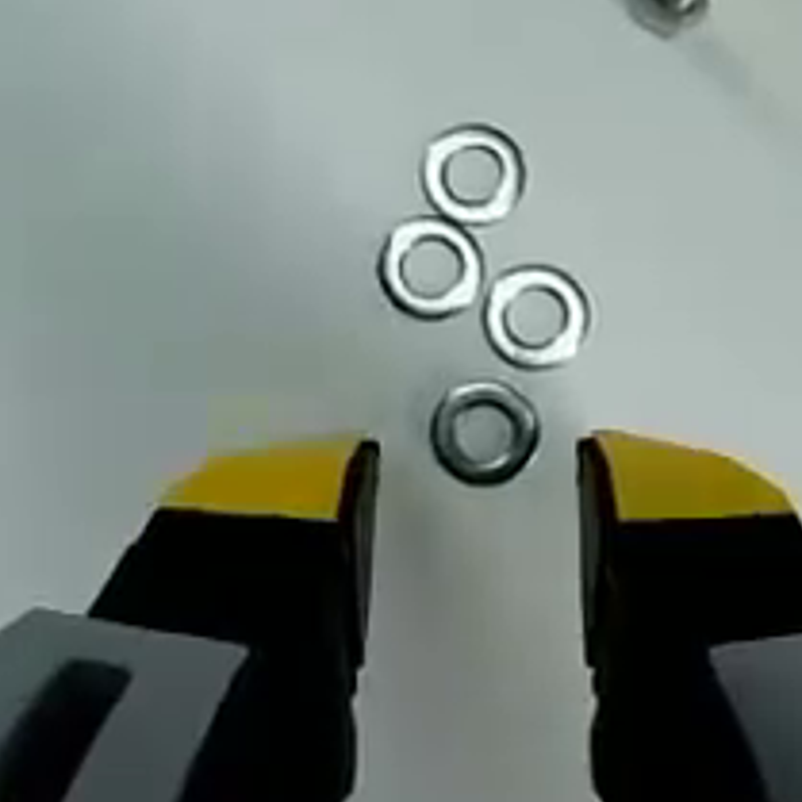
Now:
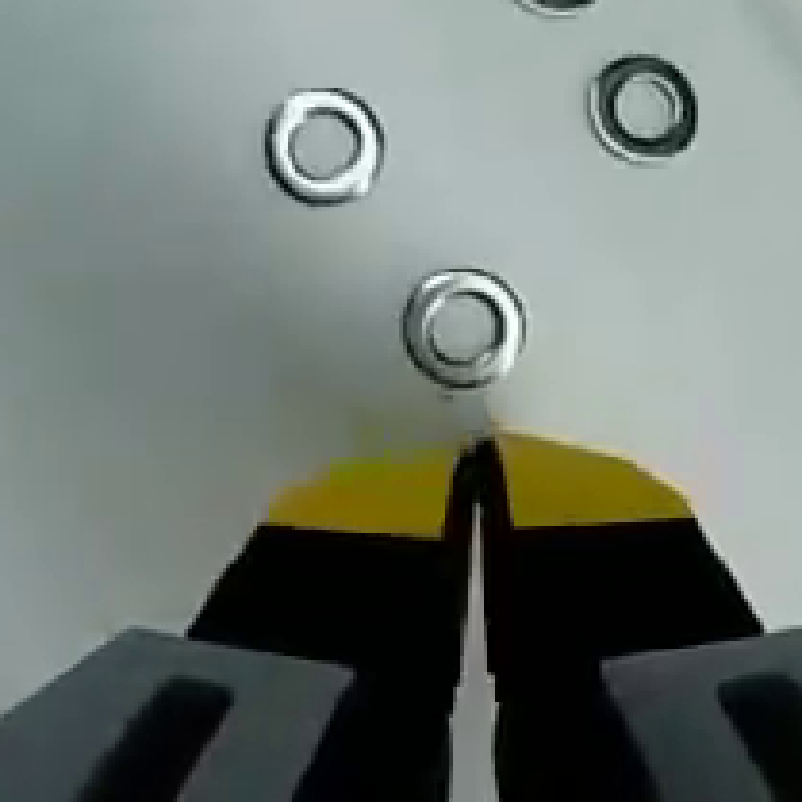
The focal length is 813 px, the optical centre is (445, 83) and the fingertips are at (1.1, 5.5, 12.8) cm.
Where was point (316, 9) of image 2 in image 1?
[319, 98]
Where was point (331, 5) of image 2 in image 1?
[331, 93]
